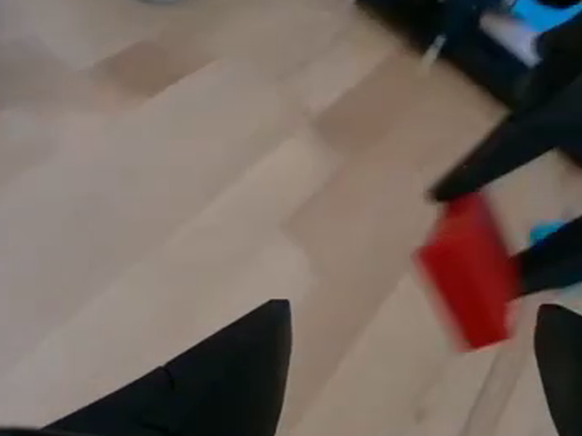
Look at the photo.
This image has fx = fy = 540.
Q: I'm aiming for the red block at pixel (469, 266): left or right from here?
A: Right!
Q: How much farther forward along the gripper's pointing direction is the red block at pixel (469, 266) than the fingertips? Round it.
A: Something like 0.04 m.
